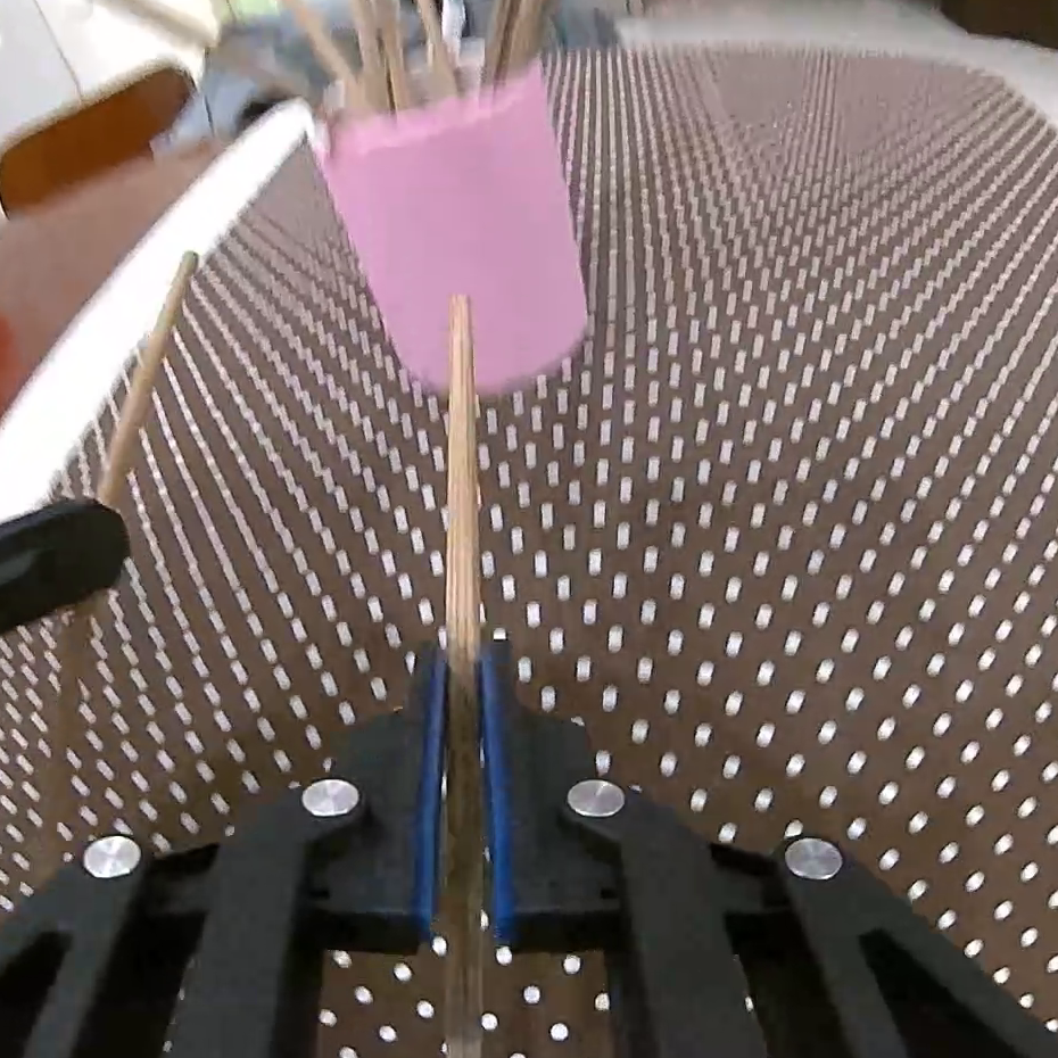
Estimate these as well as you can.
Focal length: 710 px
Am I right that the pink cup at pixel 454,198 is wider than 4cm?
Yep.
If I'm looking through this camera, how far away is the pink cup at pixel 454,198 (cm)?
~19.8cm.
